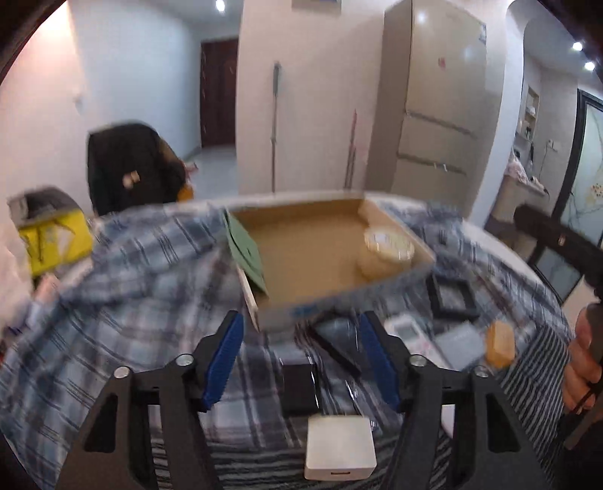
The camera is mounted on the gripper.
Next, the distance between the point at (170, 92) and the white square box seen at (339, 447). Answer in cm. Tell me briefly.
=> roughly 357.1 cm
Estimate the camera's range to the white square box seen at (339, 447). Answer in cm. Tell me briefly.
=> That's 11.2 cm.
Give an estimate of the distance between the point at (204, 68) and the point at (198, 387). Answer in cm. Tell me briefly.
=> Looks like 457.8 cm.
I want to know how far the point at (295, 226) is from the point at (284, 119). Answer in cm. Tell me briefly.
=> Looks like 130.1 cm.
